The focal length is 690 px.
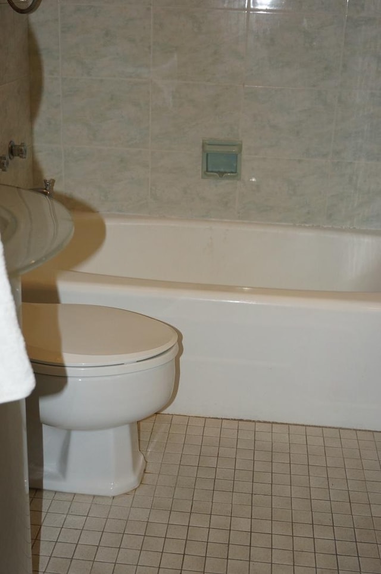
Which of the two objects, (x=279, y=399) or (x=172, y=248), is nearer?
(x=279, y=399)

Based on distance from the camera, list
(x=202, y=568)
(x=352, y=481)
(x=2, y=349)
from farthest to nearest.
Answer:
1. (x=352, y=481)
2. (x=202, y=568)
3. (x=2, y=349)

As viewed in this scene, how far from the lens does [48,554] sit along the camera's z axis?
1.61 meters

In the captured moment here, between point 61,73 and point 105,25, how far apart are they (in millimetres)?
242

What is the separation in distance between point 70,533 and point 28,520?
52cm

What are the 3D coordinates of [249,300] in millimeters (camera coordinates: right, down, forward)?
(172, 40, 2018)

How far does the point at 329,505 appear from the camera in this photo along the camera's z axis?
1801 millimetres

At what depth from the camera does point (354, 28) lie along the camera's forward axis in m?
2.42

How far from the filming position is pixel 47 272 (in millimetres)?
2115

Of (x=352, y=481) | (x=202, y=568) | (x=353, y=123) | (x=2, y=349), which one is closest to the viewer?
(x=2, y=349)

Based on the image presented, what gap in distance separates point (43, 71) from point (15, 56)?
18 cm

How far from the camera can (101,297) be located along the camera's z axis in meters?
2.04

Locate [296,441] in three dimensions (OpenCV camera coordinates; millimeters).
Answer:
(318, 461, 2074)

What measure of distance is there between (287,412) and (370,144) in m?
1.07

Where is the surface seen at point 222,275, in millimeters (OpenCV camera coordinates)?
(124, -46, 2699)

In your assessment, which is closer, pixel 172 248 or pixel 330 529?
pixel 330 529

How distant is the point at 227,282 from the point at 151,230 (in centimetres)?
36

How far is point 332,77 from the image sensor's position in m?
2.48

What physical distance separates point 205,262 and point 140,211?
327 millimetres

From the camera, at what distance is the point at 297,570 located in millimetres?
1581

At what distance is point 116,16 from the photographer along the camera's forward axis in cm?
249

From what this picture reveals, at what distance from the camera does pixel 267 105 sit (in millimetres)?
2541
